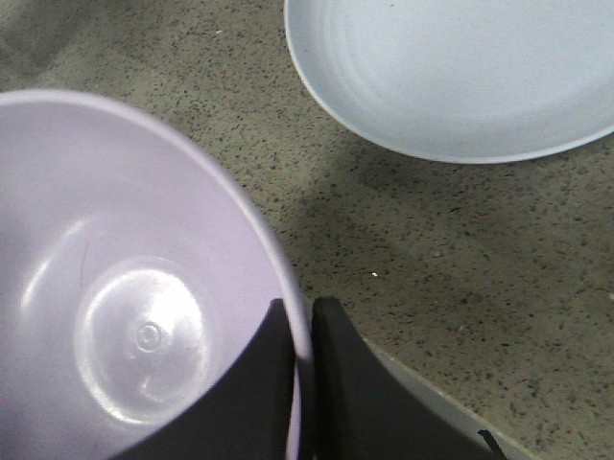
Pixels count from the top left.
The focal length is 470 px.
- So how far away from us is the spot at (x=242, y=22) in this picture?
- About 0.326 m from the camera.
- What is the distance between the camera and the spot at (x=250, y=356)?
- The depth is 0.086 m.
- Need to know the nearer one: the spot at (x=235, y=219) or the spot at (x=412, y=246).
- Looks like the spot at (x=235, y=219).
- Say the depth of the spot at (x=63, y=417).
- I'd say 0.150 m.
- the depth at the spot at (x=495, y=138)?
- Approximately 0.234 m.
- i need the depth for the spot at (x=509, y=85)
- About 0.245 m.
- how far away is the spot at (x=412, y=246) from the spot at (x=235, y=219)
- approx 0.133 m
